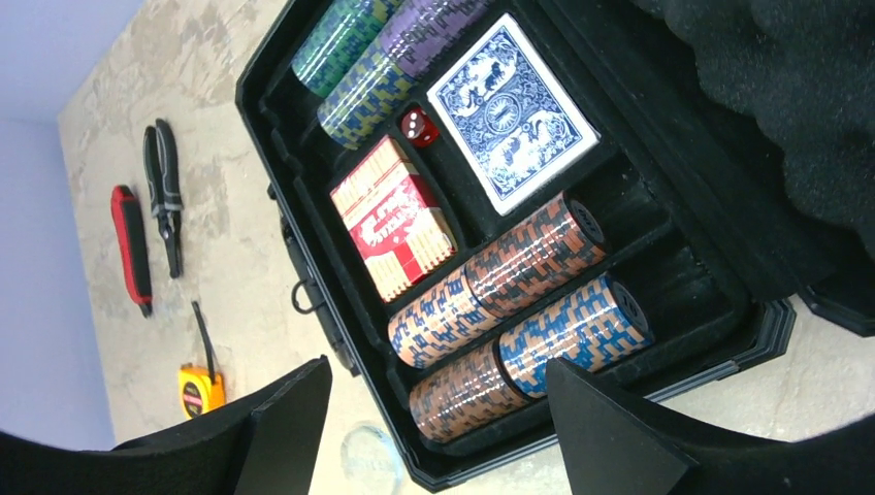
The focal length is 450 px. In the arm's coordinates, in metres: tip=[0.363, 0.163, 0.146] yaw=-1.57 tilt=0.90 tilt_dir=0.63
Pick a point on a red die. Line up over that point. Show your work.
Red die: pixel (420, 131)
Going straight down, the gripper lands at: (549, 318)
Gap right in the image ≈ -0.092 m
Gap up in the image ≈ 0.105 m
Image right, in the arm's axes = (cos(yaw), sin(yaw)) = (cos(-1.57), sin(-1.57)) = (0.001, -1.000)
Image up, in the arm's axes = (-sin(yaw), cos(yaw)) = (1.000, 0.001)
Move = gap right * image right + gap up * image up = -0.092 * (0.001, -1.000) + 0.105 * (1.000, 0.001) = (0.105, 0.092) m
New position = tip + move = (0.363, 0.163) + (0.105, 0.092) = (0.468, 0.255) m
Length of the move = sqrt(0.105^2 + 0.092^2) = 0.140 m
Lined up before the move (within 0.02 m)? 0.140 >= 0.02, so no
